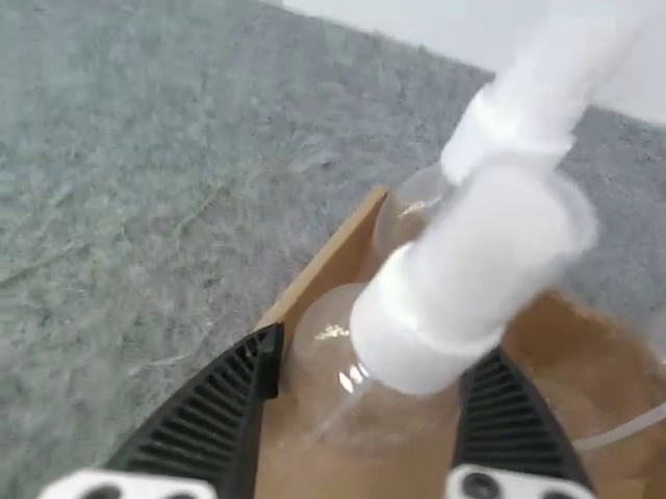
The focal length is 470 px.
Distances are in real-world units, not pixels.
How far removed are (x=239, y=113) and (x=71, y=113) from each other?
0.306ft

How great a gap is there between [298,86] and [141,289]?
0.156 meters

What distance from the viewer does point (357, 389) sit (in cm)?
10.7

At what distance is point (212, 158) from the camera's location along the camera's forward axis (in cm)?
26.4

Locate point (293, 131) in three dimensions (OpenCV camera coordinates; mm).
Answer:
(-20, -68, 277)

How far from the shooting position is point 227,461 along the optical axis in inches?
3.24

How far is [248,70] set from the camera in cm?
29.8

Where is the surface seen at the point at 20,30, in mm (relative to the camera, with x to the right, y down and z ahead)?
(-193, -135, 295)

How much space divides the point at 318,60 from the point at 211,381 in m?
0.259

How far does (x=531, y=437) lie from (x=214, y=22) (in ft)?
1.034

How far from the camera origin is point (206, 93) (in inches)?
11.28

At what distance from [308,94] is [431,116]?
0.078 m

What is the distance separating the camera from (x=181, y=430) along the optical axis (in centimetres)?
8.6

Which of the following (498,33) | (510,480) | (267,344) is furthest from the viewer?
(498,33)

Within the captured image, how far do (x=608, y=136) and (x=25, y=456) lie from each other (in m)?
0.378

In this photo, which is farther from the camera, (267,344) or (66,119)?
(66,119)

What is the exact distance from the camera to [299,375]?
0.123 metres

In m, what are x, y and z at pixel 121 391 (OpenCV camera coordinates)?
(-0.089, 0.062, 0.203)

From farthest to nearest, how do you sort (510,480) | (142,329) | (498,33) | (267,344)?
1. (498,33)
2. (142,329)
3. (267,344)
4. (510,480)

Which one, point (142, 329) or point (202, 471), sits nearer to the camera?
point (202, 471)

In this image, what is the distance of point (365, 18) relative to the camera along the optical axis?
0.310m

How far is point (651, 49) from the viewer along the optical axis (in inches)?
11.02

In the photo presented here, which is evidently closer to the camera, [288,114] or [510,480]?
[510,480]
